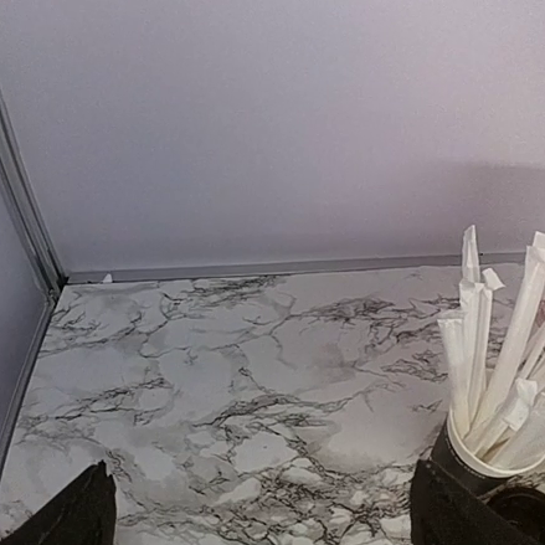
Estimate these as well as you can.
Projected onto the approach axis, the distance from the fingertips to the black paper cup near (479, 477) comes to 10.4 centimetres.
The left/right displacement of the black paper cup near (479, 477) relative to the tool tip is 16.1 centimetres to the right.
